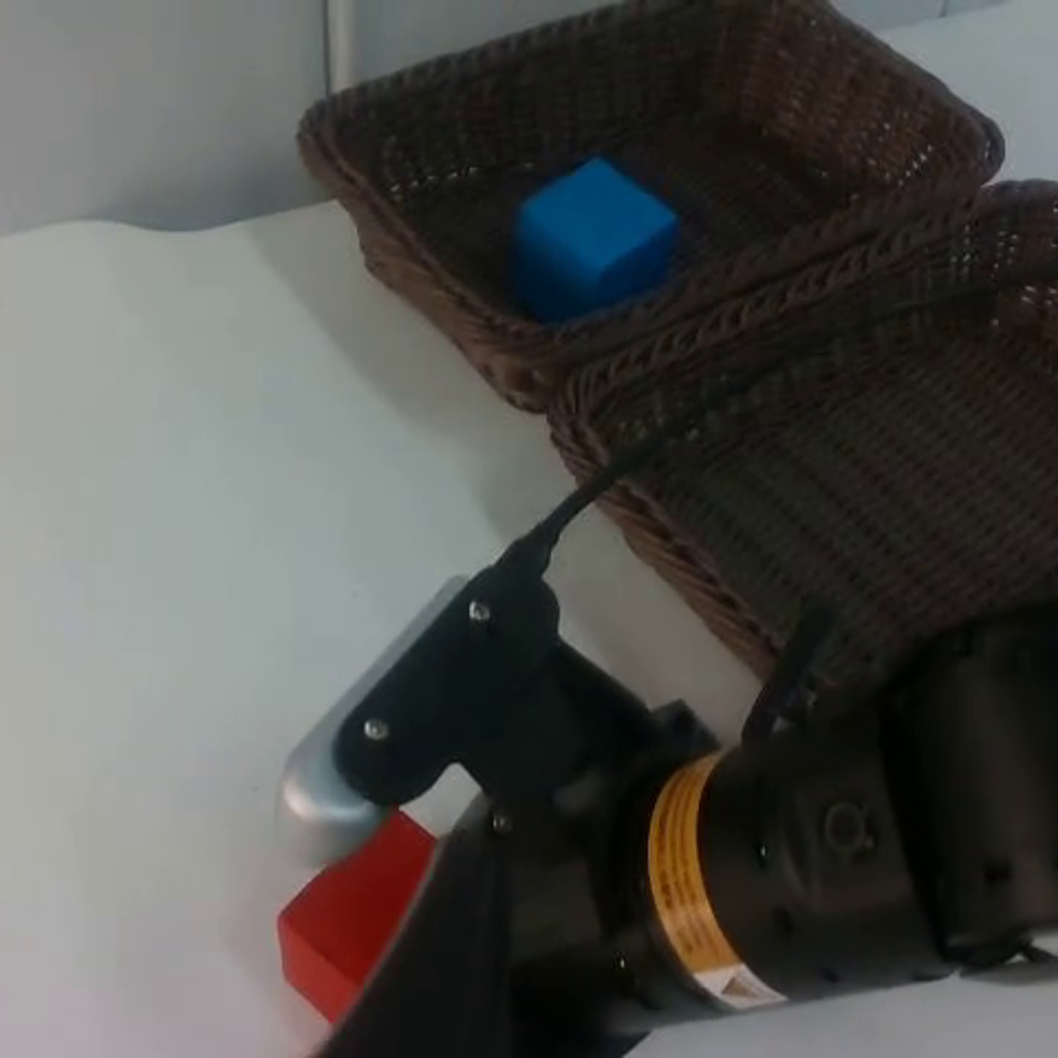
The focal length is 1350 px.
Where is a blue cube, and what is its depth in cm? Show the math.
Location: (594, 236)
Endpoints: (513, 278), (661, 204)
Size in the image = √((661 − 513)² + (278 − 204)²) = 165 px
Real size ≈ 7.2 cm
Distance from the camera = focal length × real size / size in the image = 1350 × 7.2 / 165 = 58.9 cm
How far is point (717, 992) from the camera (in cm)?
28.8
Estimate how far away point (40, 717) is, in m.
0.489
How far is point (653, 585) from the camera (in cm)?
54.1
